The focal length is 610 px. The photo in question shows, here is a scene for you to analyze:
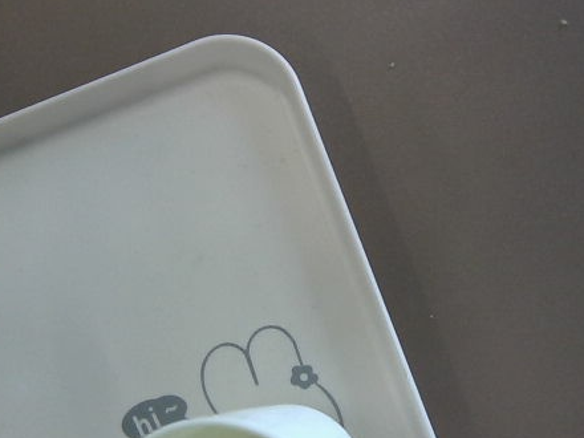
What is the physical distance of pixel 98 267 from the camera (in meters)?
0.263

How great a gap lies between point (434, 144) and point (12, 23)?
20.1 centimetres

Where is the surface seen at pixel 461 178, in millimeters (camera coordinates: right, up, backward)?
(69, 16, -250)

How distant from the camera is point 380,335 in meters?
0.242

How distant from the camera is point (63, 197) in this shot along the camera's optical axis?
271mm

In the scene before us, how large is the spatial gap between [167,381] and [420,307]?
0.352ft

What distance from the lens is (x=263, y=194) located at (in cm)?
25.9

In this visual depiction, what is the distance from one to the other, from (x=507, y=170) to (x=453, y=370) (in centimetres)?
8.3

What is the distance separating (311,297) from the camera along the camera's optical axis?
0.249 metres

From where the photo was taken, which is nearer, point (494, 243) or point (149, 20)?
point (494, 243)

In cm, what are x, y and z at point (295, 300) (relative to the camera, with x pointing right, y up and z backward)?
(0.1, -3.3, -25.0)

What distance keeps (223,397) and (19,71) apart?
0.574 ft

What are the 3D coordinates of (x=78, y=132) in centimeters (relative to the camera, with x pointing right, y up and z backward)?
(-9.4, 3.8, -27.5)

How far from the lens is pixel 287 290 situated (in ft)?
0.824

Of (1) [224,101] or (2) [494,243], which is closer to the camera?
(2) [494,243]

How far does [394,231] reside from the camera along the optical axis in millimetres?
250

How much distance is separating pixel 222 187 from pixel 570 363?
156mm

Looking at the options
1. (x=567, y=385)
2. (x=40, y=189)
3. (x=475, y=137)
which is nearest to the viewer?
(x=567, y=385)

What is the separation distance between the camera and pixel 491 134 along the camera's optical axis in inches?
9.90

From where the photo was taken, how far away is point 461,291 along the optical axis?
24.2 cm

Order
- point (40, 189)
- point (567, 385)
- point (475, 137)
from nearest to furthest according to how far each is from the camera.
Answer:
point (567, 385), point (475, 137), point (40, 189)

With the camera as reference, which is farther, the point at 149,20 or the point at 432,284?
the point at 149,20

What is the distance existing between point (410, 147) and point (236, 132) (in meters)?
0.074
